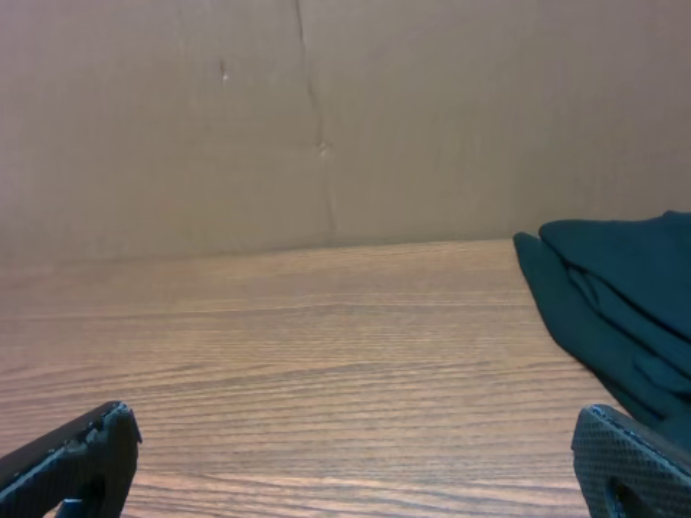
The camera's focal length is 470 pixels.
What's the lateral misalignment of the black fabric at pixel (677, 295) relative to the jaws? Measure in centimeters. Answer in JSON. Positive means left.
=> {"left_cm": -28.6}
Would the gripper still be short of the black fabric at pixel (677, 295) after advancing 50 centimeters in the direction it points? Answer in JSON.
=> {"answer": false}
